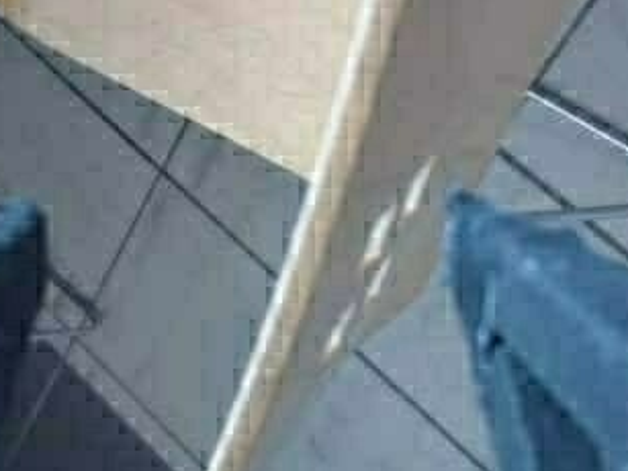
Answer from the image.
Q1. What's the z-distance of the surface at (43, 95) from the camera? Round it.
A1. I'd say 145 centimetres.

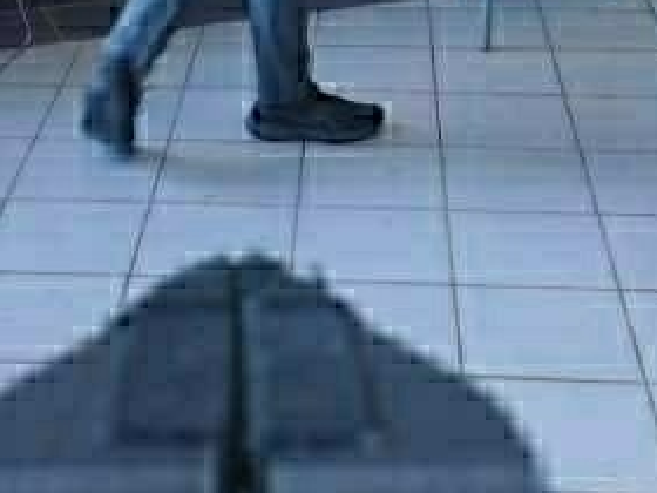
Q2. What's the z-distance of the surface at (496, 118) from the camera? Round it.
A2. I'd say 298 centimetres.

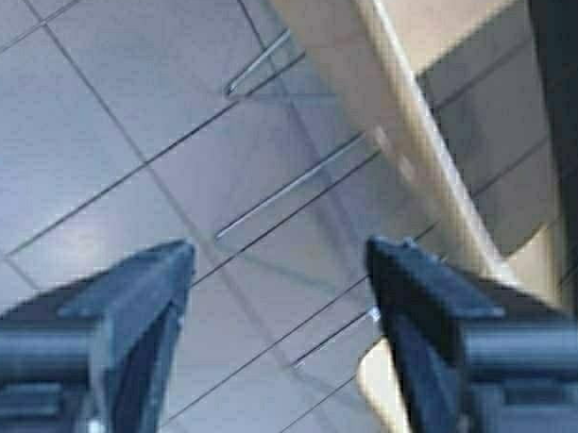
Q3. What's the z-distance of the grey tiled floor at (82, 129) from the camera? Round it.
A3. I'd say 104 centimetres.

